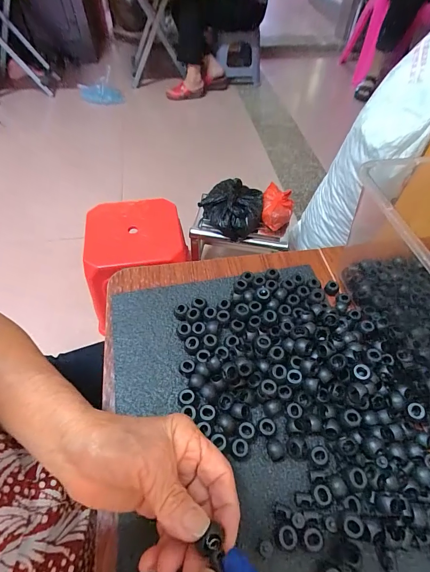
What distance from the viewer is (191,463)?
21.5 centimetres

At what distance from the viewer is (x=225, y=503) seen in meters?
0.202

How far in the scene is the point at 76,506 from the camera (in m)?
0.293

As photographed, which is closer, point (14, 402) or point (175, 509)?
point (175, 509)

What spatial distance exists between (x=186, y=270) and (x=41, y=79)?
2.209m

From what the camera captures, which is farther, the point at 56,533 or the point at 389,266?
the point at 389,266

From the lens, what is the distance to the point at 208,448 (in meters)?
0.218

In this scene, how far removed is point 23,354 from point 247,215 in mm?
713

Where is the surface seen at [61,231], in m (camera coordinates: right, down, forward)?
(-0.670, -0.237, 1.377)

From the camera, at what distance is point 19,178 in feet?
4.952

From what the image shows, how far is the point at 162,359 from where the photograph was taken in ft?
1.043

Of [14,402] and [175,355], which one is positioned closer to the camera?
[14,402]

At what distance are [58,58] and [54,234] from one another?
140.5cm

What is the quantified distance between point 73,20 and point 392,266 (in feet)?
8.625

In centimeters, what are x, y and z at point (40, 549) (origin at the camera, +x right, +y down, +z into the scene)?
(-13.7, 20.8, 24.5)

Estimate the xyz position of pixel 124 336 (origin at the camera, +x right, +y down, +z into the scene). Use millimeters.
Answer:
(-96, 55, 331)

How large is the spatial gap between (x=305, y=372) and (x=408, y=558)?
151 mm

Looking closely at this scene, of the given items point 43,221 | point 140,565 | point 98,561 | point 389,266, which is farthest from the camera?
point 43,221

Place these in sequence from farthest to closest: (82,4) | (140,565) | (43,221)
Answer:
(82,4) → (43,221) → (140,565)

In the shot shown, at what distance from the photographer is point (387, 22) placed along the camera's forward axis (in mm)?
2017

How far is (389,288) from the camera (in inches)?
14.42

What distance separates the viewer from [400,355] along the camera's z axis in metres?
0.303

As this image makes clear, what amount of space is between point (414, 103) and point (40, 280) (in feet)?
5.305
